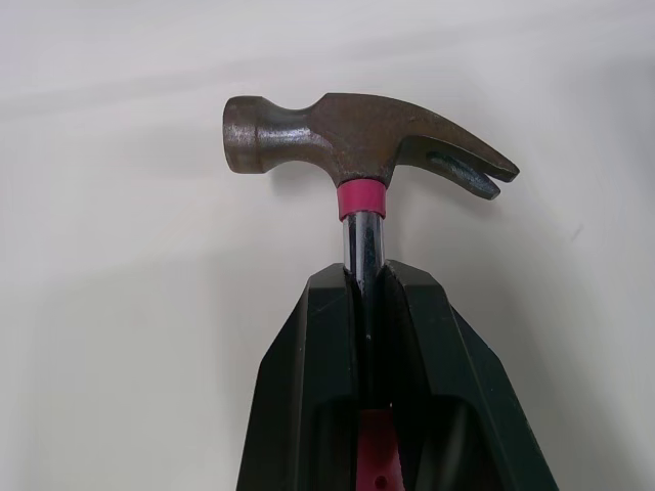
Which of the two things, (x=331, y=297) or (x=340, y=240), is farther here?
(x=340, y=240)

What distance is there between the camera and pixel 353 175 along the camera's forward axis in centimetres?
9.7

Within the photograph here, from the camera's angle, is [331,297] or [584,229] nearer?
[331,297]

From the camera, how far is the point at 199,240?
120 millimetres

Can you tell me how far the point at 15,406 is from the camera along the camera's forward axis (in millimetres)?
103

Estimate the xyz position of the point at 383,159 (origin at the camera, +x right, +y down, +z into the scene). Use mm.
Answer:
(13, -21, 98)

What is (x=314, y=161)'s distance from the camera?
0.341 feet

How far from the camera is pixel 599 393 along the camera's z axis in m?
0.109

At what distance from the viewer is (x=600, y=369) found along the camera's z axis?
11.2 centimetres

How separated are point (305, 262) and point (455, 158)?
0.050m

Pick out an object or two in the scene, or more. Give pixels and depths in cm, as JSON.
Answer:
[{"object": "hammer", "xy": [347, 139], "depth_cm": 9.9}]

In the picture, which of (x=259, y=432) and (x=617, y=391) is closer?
(x=259, y=432)

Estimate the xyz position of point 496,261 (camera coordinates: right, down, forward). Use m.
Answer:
(0.052, 0.005, 0.124)

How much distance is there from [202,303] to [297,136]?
0.174 feet

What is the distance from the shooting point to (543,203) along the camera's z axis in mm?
133

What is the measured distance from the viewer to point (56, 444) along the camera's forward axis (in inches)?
3.93

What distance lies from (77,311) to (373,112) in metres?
0.097

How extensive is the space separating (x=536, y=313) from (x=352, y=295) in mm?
62
